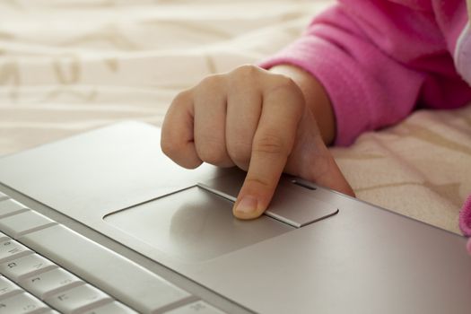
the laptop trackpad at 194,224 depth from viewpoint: 43.1 cm
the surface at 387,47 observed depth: 61.4 cm
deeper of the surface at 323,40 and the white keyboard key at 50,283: the surface at 323,40
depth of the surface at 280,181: 46.7 cm
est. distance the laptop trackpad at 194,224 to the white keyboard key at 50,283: 6.1 cm
